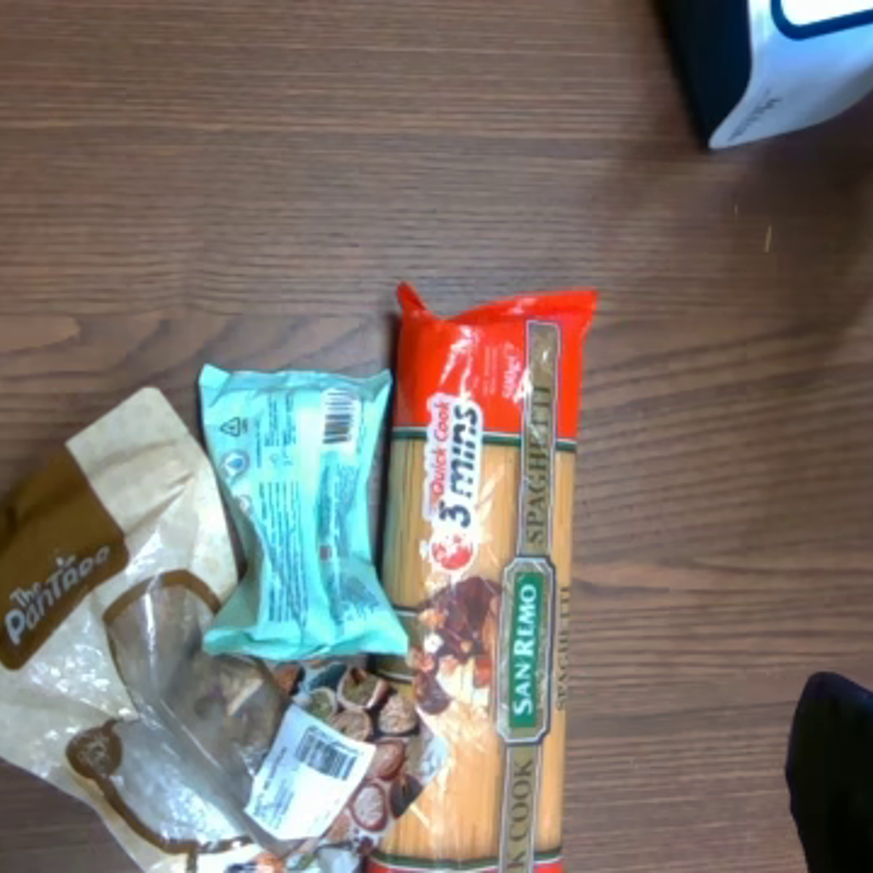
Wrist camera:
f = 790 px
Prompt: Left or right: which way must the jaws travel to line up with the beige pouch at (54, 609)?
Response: left

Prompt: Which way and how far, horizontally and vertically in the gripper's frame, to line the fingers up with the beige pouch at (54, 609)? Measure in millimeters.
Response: left by 121 mm, then down by 124 mm

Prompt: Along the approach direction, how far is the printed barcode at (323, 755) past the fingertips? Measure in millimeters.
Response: 152 mm

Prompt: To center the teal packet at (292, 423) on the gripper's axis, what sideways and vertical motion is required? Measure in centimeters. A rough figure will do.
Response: left by 3 cm, then down by 7 cm

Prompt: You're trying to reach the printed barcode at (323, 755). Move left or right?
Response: left

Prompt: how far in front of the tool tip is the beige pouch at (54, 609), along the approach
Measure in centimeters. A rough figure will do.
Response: 18 cm

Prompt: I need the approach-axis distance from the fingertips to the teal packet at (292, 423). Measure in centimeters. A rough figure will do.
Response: 23 cm

